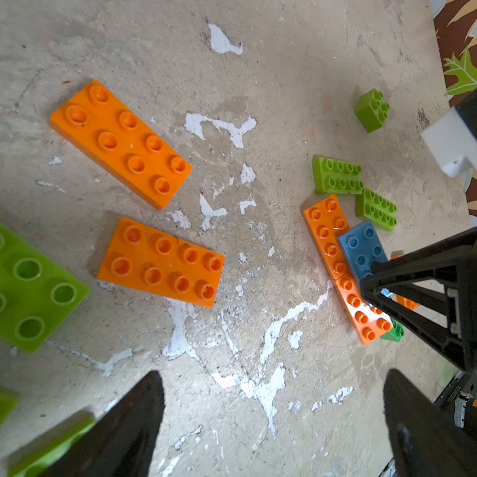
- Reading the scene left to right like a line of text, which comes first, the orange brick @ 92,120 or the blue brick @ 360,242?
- The orange brick.
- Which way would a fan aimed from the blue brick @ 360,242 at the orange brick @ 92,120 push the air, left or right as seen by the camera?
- Left.
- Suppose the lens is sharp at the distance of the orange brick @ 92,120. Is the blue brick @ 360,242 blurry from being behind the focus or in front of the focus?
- Behind the focus.
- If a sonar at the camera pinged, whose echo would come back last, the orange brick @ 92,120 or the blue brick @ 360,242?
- The blue brick.
